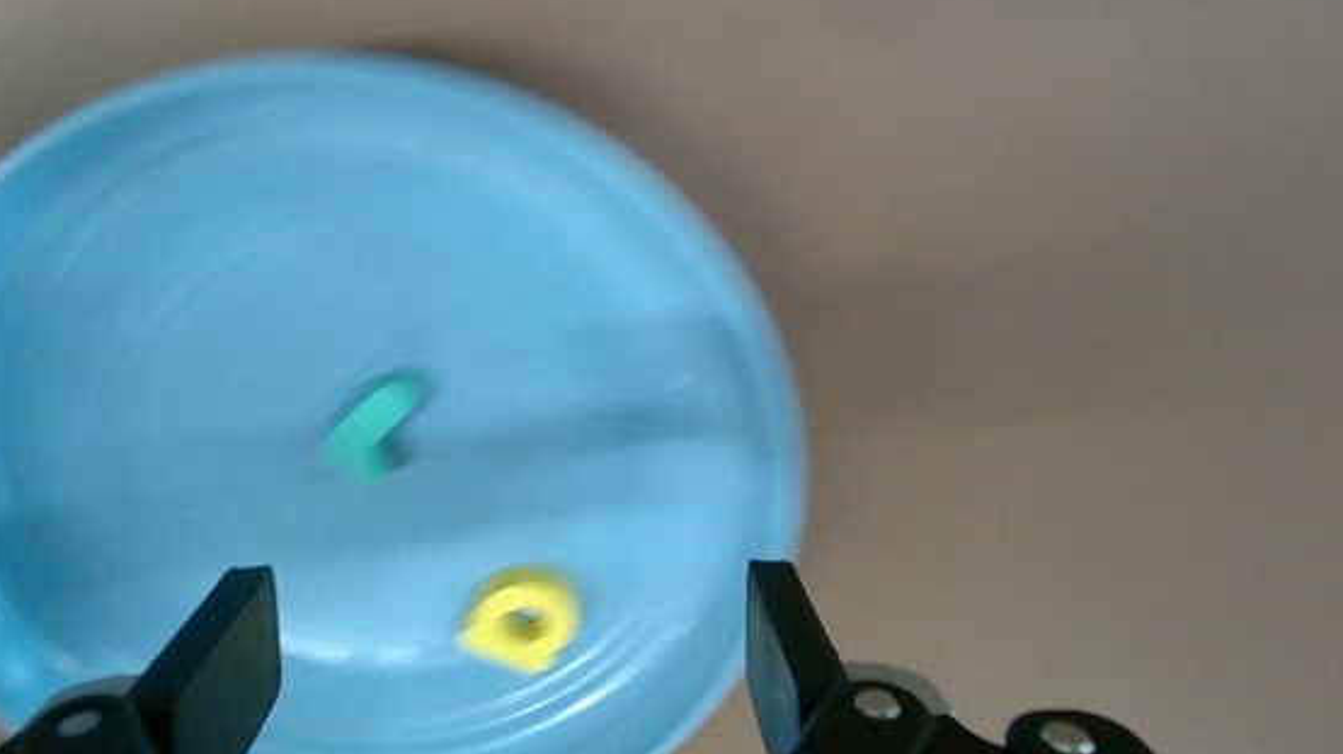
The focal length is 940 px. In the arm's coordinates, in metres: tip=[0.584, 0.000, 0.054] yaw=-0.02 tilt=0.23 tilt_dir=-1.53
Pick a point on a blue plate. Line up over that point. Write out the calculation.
Blue plate: at (134, 343)
Spot straight below the gripper: (526, 430)
Error right in the picture ≈ -0.087 m
Error up in the picture ≈ 0.025 m
Picture right, in the arm's axes = (cos(yaw), sin(yaw)) = (cos(-0.02), sin(-0.02)) = (1.000, -0.020)
Picture up, in the arm's axes = (-sin(yaw), cos(yaw)) = (0.020, 1.000)
Move = error right · picture right + error up · picture up = -0.087 · (1.000, -0.020) + 0.025 · (0.020, 1.000) = (-0.086, 0.027) m
Target = tip + move = (0.584, 0.000) + (-0.086, 0.027) = (0.498, 0.027) m
Distance to move = √((-0.086)² + 0.027²) = 0.090 m
Lined up before moving (within 0.02 m)? 0.090 ≥ 0.02, so no
